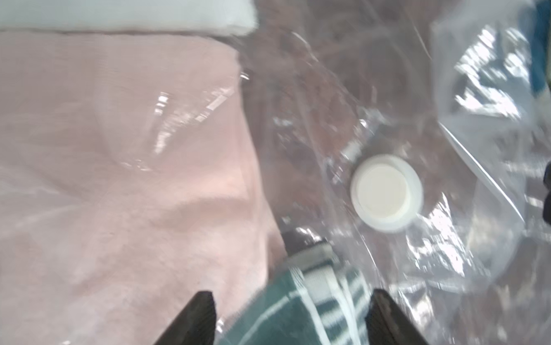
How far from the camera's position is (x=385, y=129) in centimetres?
24.0

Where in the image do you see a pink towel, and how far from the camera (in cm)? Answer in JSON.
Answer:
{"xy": [89, 166], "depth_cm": 17.9}

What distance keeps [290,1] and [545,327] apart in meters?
0.418

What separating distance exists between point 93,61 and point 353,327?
23.4cm

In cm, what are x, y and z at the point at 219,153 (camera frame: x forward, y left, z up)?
(20.4, 4.0, 1.4)

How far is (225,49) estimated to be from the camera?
201 mm

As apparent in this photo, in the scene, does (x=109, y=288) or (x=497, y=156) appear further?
(x=497, y=156)

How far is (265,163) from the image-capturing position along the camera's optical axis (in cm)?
21.4

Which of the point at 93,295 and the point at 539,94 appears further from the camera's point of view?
the point at 539,94

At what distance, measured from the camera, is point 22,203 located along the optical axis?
0.173 m

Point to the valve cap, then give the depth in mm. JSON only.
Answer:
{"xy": [387, 197], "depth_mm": 244}

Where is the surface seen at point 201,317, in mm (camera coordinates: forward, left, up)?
(89, 22, -40)

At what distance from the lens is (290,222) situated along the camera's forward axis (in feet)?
0.725

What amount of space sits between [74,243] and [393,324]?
7.32 inches

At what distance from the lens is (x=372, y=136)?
0.237 m

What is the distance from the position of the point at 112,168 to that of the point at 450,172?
285 millimetres

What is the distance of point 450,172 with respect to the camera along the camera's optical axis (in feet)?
0.855

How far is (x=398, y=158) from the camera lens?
24.5 centimetres

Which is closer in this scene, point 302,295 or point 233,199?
point 302,295
